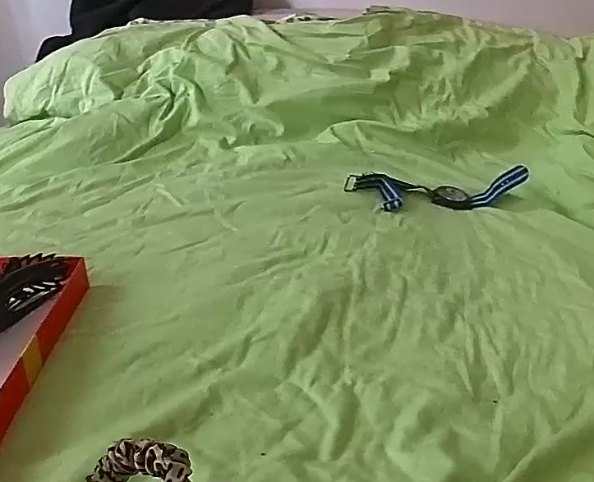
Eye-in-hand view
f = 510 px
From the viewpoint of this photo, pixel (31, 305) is 37.8 cm away.
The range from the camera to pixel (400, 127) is 63.6 cm.
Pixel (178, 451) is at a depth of 12.0 cm.
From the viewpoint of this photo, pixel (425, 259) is 45.3 cm away.
